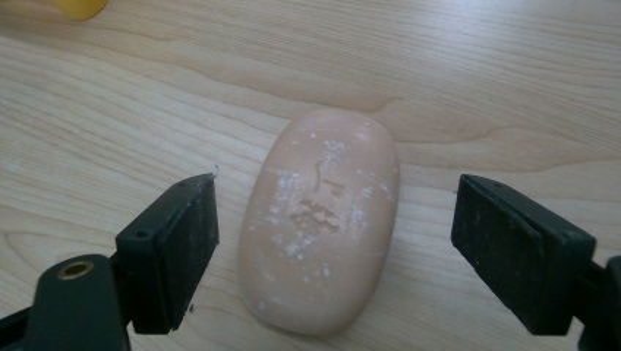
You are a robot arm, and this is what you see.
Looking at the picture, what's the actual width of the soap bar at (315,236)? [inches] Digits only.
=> 2.2
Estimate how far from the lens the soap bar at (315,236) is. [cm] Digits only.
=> 11.3
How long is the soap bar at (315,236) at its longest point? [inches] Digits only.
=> 3.5
